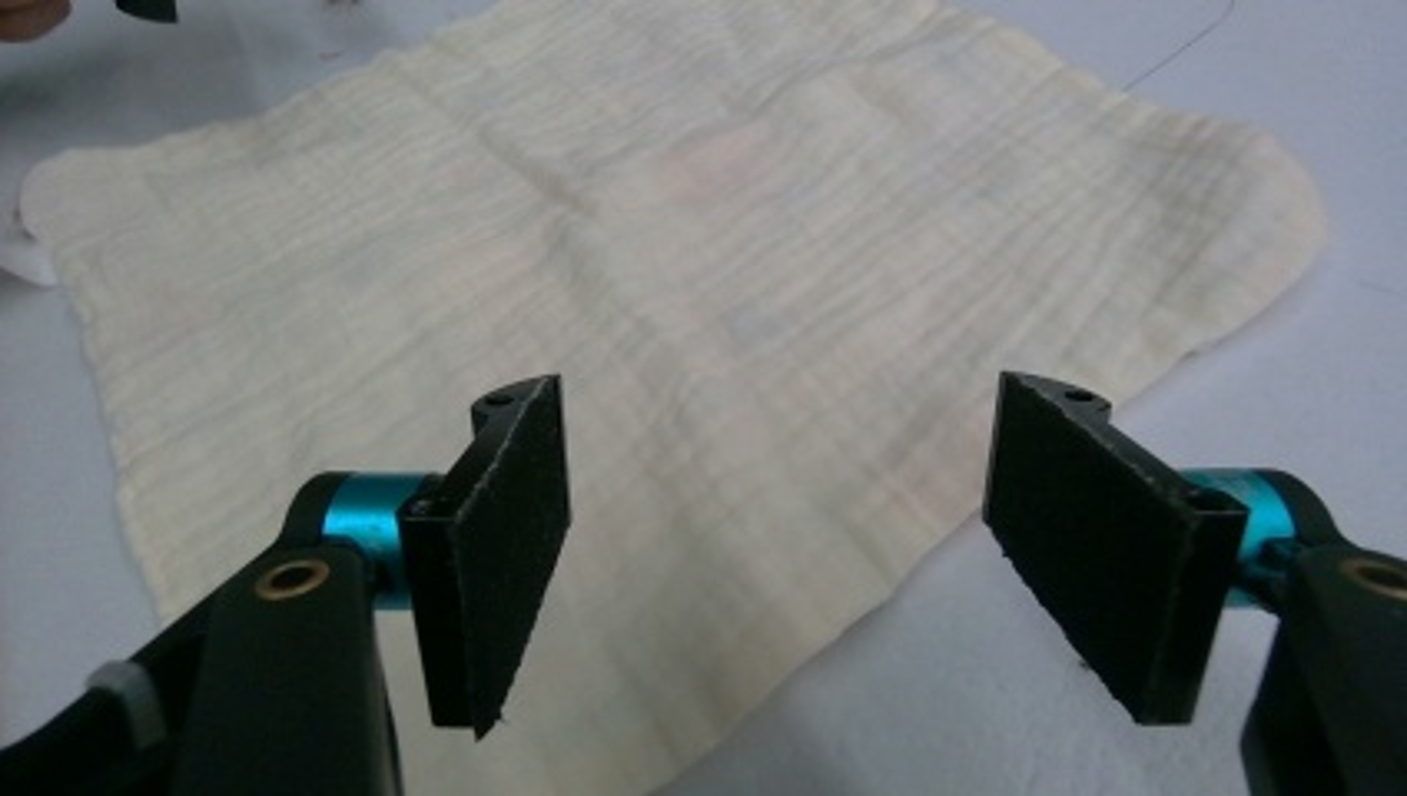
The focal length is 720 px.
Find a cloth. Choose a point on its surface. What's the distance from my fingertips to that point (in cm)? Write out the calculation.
Where the fingertips would meet: pixel (759, 439), depth ≈ 11.2 cm
Cloth: pixel (665, 250), depth ≈ 20.7 cm
Ahead = object depth - fingertip depth = 20.7 - 11.2 = 9.5 cm
Right of the fingertips ≈ -2.0 cm
Down from the fingertips ≈ -4.9 cm
Total distance = sqrt(ahead^2 + right^2 + down^2) = sqrt(9.5^2 + (-2.0)^2 + (-4.9)^2) = 10.9 cm
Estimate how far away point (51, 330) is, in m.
0.225
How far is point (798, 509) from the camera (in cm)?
15.4
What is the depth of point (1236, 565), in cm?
7.2
